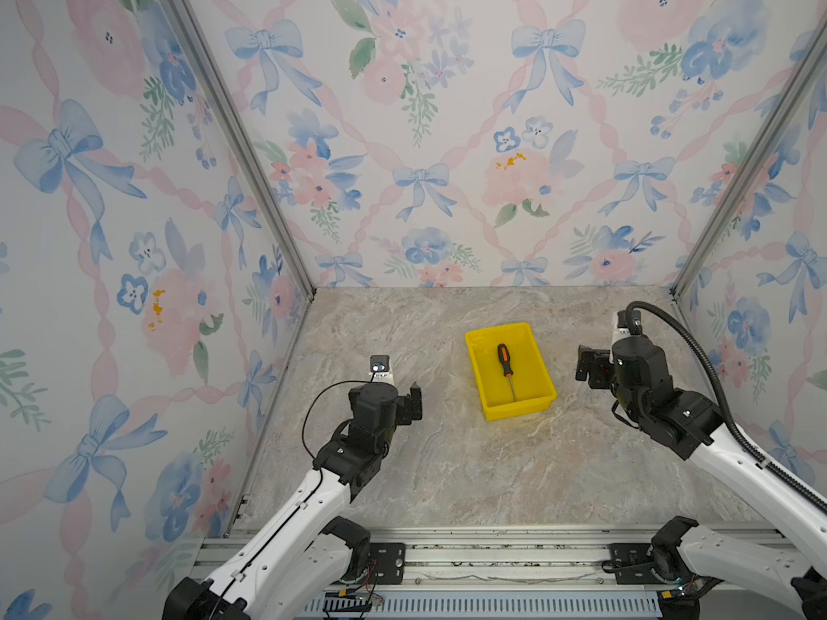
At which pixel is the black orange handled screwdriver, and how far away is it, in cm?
(503, 353), 103.8 cm
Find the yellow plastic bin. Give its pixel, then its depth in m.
(534, 390), 0.999 m
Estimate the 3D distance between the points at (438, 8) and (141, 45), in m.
0.506
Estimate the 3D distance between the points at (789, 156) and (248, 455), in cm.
141.2
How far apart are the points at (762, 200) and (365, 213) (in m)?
0.983
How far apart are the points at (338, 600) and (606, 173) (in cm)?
111.2
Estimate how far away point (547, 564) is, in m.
0.772
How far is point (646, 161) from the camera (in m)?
0.944
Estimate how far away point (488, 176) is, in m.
0.977
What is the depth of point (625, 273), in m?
1.218
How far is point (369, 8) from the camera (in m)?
0.719
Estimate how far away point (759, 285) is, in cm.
92.2
